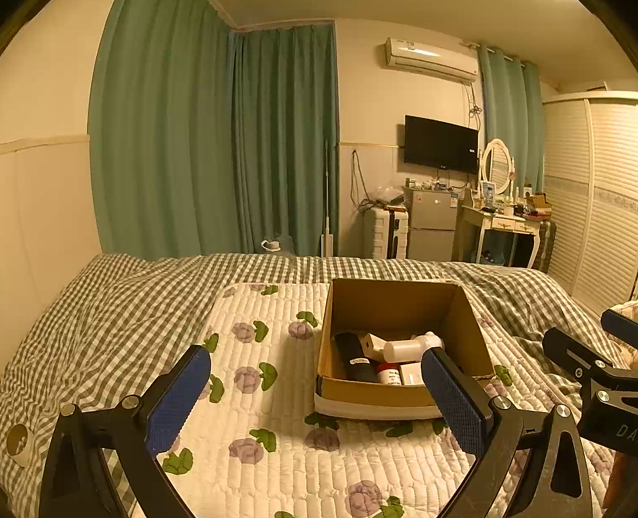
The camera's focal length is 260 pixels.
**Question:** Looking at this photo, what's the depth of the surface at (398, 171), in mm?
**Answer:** 2081 mm

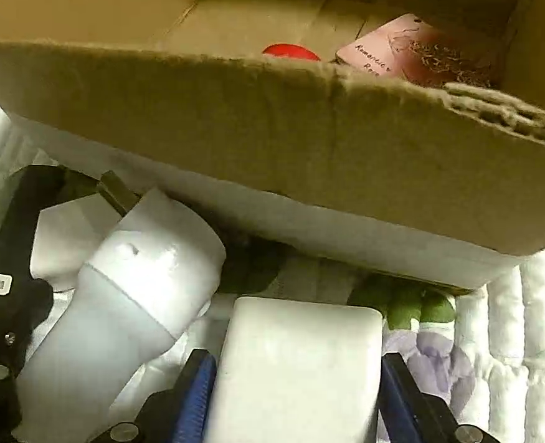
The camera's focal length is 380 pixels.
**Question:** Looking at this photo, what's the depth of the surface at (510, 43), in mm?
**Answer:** 176 mm

